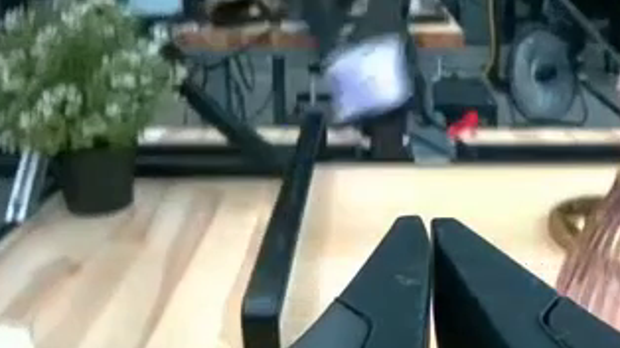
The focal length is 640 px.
<question>How far off is pixel (14, 343) from whoever took this picture? [cm] Round it.</question>
<answer>41 centimetres.</answer>
<question>Estimate the camera's range to pixel (326, 8). [cm] Round it.</question>
<answer>45 centimetres.</answer>
<question>Identify the one closer to the camera: pixel (380, 200) or pixel (50, 161).</question>
<answer>Pixel (380, 200).</answer>
